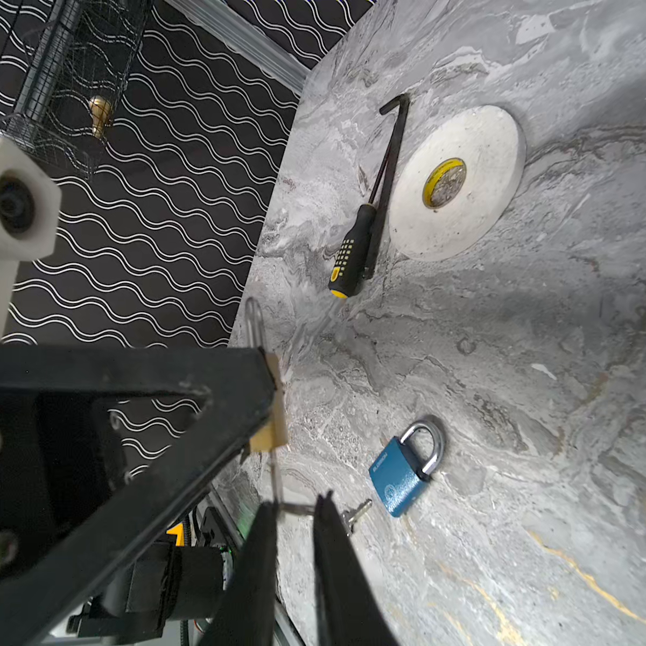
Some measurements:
Prompt: Which way, right or left in the image, would the screwdriver at (351, 254) be shoved if the white tape roll at (485, 151) were pushed straight into it?
a: left
b: right
Response: a: left

Prompt: If a robot asked for the item further left, in the camera's view, chose wrongly, which did it take, the white tape roll at (485, 151) or the screwdriver at (351, 254)?
a: the white tape roll
b: the screwdriver
Response: a: the white tape roll

Prompt: To crop the white tape roll at (485, 151) out of the photo while keeping the screwdriver at (351, 254), which edge should you trim from: top or bottom?
a: bottom
b: top
Response: b: top

